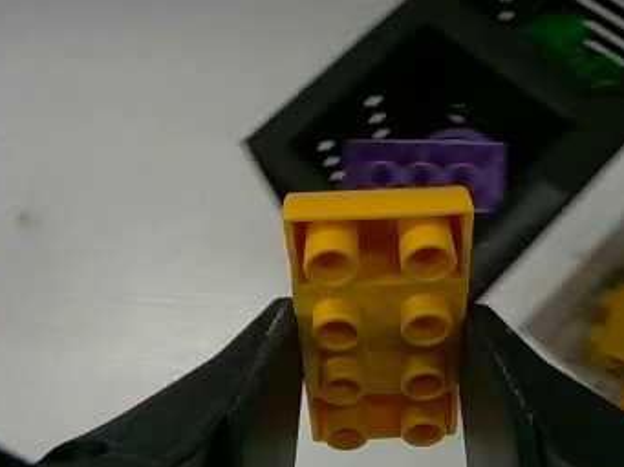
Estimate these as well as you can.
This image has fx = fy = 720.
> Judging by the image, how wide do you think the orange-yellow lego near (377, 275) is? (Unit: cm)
Best guess: 3.0 cm.
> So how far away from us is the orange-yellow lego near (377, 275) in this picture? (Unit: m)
0.125 m or so.
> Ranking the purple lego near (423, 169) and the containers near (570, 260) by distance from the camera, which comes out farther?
It's the purple lego.
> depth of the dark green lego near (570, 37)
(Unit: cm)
Roughly 34.9 cm.
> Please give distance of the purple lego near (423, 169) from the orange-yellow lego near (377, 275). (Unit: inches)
Somewhere around 6.5 in.
